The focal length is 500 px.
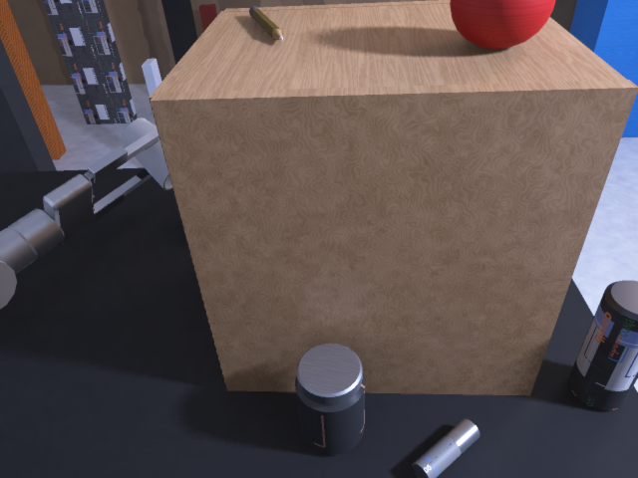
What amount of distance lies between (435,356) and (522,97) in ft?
0.86

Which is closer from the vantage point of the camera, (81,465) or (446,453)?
(446,453)

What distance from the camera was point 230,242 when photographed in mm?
409

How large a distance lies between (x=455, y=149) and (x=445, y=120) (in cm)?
2.4

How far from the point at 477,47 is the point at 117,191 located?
579mm

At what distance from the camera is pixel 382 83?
0.34 meters

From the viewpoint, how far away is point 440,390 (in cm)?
51.6

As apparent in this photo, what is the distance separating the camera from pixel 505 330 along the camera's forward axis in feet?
1.49

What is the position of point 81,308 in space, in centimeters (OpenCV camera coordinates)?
(-31.1, 9.1, 64.8)

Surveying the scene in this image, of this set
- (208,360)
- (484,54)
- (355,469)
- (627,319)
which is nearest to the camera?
(484,54)

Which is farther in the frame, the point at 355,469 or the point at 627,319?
the point at 355,469

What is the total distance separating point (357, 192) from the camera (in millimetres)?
373

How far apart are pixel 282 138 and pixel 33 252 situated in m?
0.45

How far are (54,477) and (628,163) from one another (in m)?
2.54

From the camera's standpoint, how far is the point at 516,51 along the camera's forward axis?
0.38m

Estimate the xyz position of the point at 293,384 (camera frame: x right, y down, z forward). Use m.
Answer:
(-0.027, 0.154, 0.523)

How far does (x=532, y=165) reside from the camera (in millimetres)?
352

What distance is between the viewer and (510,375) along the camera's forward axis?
19.48 inches

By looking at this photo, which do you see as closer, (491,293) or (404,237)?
(404,237)

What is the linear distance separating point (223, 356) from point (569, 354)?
0.38m

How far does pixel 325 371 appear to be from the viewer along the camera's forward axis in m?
0.43

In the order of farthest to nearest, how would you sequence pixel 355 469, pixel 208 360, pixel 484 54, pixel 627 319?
pixel 208 360 > pixel 355 469 > pixel 627 319 > pixel 484 54

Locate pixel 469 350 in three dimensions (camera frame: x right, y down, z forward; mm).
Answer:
(144, 106, 475)
